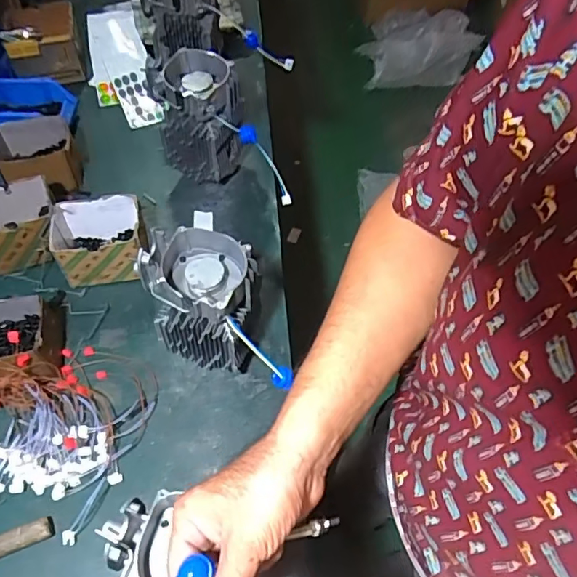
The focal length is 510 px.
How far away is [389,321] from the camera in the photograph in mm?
387

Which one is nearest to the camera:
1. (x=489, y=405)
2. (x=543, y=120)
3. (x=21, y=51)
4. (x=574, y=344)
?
(x=574, y=344)

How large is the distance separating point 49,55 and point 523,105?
1088 millimetres

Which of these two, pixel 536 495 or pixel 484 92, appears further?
pixel 484 92

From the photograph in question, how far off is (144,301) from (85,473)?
292 millimetres

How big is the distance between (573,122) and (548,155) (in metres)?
0.015

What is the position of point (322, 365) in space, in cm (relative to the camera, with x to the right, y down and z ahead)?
(2.3, 5.6, 36.3)

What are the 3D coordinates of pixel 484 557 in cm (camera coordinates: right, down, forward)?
(12.3, 17.0, 31.9)

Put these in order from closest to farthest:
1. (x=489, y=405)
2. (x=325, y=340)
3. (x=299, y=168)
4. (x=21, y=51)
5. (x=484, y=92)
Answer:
(x=489, y=405), (x=484, y=92), (x=325, y=340), (x=21, y=51), (x=299, y=168)

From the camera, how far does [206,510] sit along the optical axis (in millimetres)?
329

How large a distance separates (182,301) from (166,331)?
0.347 ft

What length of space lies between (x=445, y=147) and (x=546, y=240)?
128 millimetres

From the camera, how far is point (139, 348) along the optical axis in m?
0.793

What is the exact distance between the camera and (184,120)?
86.9 centimetres

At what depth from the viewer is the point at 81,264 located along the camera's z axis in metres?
0.800

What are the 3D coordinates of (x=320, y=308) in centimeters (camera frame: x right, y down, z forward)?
(11.8, 8.4, 197.4)

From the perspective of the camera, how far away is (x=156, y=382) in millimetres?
762

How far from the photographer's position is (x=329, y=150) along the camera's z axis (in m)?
2.152

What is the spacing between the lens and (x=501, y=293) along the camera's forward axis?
0.267 meters

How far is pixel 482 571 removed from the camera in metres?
0.319

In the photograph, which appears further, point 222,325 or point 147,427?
point 147,427

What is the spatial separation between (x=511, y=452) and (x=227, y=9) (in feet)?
3.943

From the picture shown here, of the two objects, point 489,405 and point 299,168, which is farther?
point 299,168
